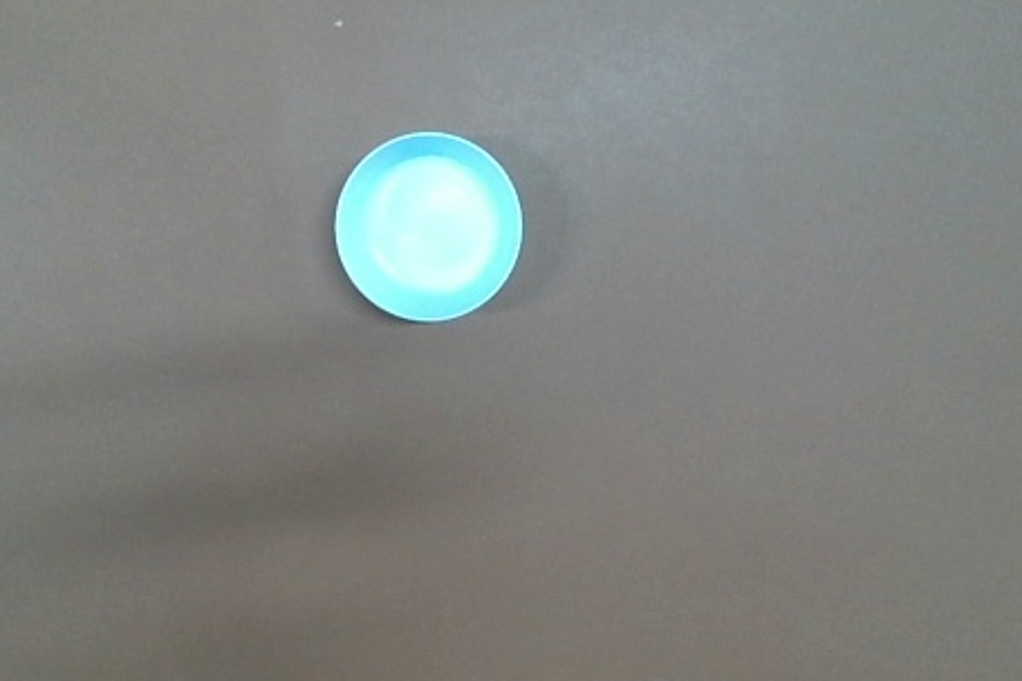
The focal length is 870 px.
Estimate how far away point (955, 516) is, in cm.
63.2
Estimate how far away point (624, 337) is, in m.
0.61
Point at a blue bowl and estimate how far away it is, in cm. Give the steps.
Position in the image: (429, 211)
Edge pixels: (429, 133), (429, 321)
Size in pixels = 321 - 133 = 188 px
Real size: about 12.5 cm
Depth = focal length * real size / size in pixels = 870 * 12.5 / 188 = 57.8 cm
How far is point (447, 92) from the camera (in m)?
0.58
